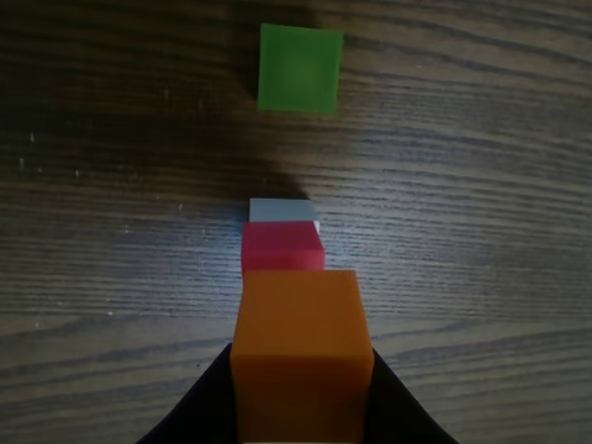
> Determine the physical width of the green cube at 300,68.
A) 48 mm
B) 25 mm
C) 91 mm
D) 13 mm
B
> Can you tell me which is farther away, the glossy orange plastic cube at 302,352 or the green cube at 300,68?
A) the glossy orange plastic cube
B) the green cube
B
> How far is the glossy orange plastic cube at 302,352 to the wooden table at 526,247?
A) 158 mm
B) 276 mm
A
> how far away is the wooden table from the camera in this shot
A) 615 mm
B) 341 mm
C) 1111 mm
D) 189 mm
D
